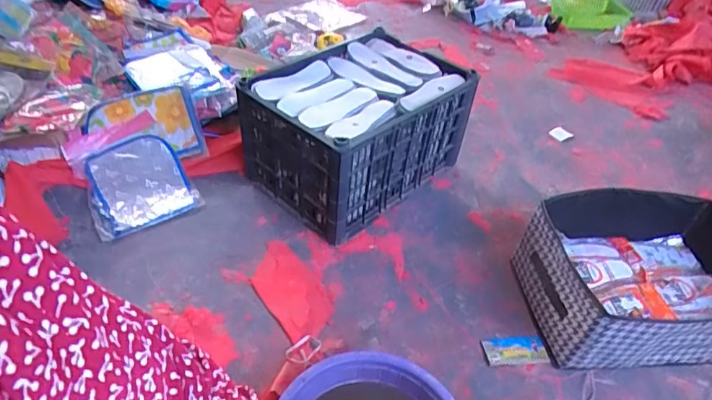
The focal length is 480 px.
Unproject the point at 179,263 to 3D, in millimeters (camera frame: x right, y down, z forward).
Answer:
(-402, 145, 1104)

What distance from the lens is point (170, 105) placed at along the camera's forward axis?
4.294 feet

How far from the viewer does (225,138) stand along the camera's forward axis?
1.33 metres

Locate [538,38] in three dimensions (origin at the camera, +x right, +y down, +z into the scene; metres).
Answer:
(0.766, -0.678, 2.036)

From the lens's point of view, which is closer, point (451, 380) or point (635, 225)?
point (451, 380)

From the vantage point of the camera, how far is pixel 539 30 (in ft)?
6.67

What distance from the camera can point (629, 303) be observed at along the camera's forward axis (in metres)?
0.95

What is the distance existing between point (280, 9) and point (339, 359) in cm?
161.8

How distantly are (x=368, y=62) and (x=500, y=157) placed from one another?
49.3 cm

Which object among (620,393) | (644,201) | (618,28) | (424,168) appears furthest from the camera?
(618,28)

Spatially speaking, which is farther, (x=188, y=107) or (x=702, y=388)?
(x=188, y=107)

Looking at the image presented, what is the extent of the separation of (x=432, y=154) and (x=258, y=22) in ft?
3.55

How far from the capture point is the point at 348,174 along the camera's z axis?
100.3cm

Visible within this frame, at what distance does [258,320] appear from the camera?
0.97 meters

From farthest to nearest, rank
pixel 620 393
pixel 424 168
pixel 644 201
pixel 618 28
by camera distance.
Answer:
1. pixel 618 28
2. pixel 424 168
3. pixel 644 201
4. pixel 620 393

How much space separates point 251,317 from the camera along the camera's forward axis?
97.0cm

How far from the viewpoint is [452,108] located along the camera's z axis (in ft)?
3.82

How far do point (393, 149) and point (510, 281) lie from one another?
388 mm

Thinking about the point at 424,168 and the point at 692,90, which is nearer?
the point at 424,168

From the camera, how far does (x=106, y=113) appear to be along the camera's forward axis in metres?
1.31

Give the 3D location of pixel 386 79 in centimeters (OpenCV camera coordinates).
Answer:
(7.6, -29.8, 119.5)

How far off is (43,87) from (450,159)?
1.13 meters

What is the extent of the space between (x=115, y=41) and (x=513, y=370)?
1.52 metres
